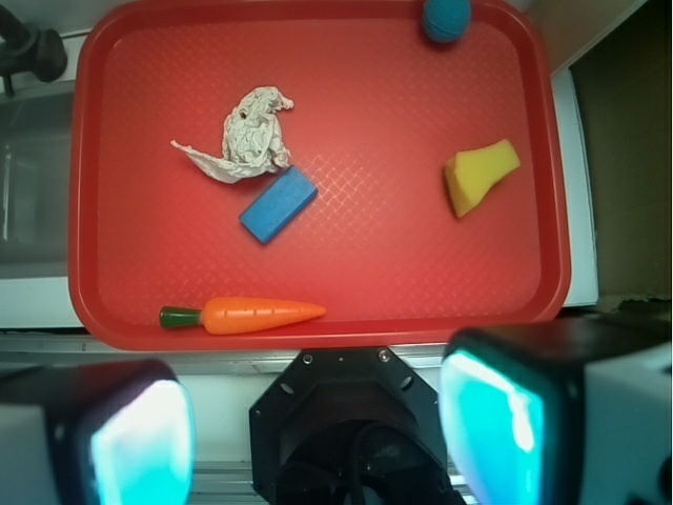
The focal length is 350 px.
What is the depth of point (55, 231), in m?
0.284
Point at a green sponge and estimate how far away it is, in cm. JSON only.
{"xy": [480, 177], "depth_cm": 27.7}
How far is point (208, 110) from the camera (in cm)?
29.4
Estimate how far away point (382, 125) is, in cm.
29.9
